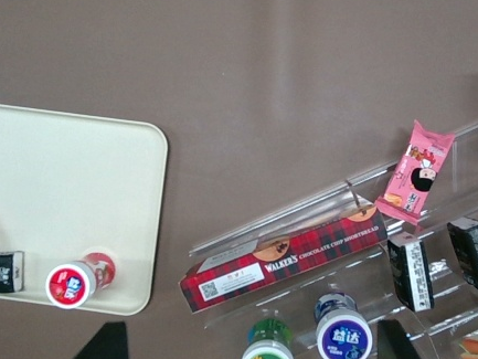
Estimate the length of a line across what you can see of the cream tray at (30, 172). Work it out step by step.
Physical span: about 26.8 cm
Opposite edges: (25, 301), (48, 111)
Span in pixels = sqrt((48 - 25)^2 + (301 - 111)^2) = 191 px
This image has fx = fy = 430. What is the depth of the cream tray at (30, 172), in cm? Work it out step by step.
Distance from the camera = focal length * physical span / span in pixels = 430 * 26.8 / 191 = 60.3 cm
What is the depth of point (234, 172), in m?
0.586
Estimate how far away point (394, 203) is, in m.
0.522
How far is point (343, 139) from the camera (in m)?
0.584
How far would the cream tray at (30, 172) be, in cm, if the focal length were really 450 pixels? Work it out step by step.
Distance from the camera = focal length * physical span / span in pixels = 450 * 26.8 / 191 = 63.1 cm
